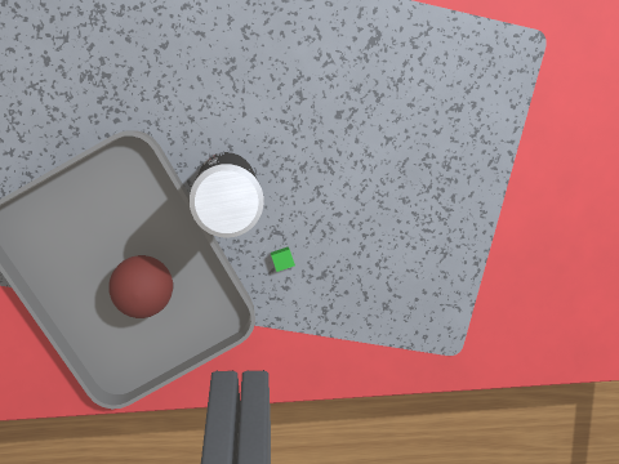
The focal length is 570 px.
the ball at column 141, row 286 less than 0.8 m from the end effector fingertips yes
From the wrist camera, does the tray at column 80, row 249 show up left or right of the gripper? left
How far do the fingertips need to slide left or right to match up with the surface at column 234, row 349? 3.3 cm to the left
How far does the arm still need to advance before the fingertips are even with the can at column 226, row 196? roughly 25.2 cm
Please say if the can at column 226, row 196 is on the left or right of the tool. left
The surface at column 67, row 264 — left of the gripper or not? yes
